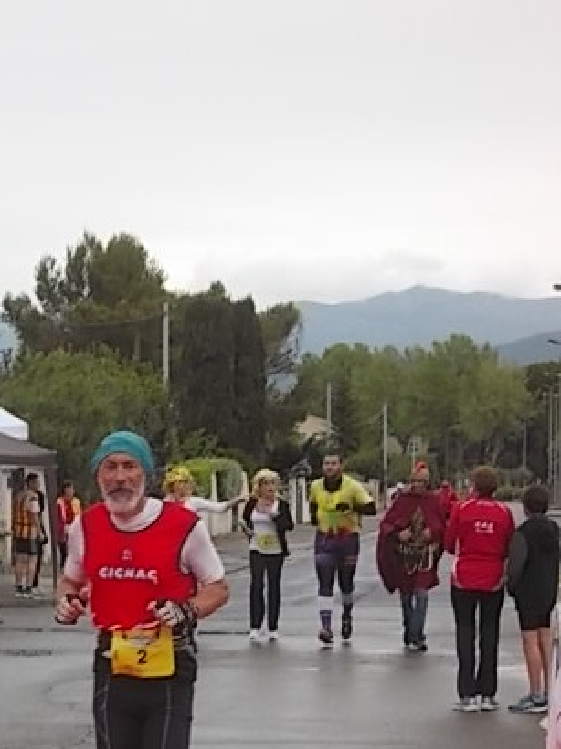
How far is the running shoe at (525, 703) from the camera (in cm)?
1612.0
